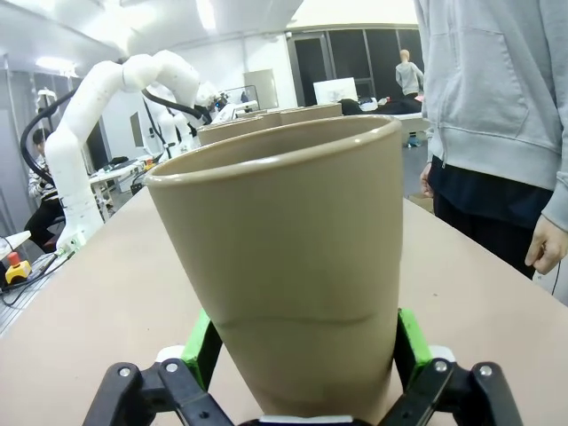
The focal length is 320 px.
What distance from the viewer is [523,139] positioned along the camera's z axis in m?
0.424

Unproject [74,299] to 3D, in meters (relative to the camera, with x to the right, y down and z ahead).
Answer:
(-0.281, 0.102, 0.357)

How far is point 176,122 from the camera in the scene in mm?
2329

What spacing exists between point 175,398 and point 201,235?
49 mm

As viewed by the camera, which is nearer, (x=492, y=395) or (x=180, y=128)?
(x=492, y=395)

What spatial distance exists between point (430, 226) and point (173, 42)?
583.6 centimetres

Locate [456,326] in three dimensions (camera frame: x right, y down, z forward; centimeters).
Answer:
(13.4, 8.0, 21.5)

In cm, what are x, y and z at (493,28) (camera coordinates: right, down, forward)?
(34.9, -32.6, 37.9)

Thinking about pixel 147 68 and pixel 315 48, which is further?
pixel 315 48

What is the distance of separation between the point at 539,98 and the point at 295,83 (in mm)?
5557

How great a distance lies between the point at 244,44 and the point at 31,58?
11.952 feet

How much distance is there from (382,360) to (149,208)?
0.731 metres

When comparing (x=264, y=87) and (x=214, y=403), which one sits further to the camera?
(x=264, y=87)

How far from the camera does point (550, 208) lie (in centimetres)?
38.7

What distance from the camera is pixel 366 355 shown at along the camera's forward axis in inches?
3.47

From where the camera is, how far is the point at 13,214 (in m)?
2.967

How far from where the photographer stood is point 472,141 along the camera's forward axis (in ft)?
1.645

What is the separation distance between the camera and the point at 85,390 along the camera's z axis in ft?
0.671

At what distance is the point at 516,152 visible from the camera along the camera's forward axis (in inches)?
17.32

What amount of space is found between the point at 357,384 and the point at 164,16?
505.4 cm

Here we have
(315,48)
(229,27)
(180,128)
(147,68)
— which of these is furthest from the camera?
(315,48)

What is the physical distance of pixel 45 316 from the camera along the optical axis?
0.321 metres

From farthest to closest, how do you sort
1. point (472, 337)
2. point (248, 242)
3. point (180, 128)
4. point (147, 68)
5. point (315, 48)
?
point (315, 48) > point (180, 128) > point (147, 68) > point (472, 337) > point (248, 242)
